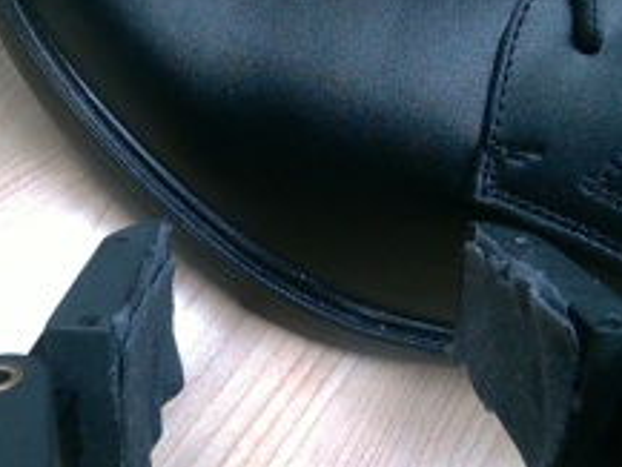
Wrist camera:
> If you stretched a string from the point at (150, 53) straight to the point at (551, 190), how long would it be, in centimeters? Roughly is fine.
Somewhere around 9cm.
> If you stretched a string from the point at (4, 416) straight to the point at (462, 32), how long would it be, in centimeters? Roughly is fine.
Somewhere around 11cm.
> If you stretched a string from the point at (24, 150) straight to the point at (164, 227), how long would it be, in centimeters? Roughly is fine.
Somewhere around 8cm.
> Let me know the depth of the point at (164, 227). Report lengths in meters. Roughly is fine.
0.10m.
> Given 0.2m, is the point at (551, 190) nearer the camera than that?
yes
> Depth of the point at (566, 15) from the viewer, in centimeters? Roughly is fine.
Approximately 13cm.
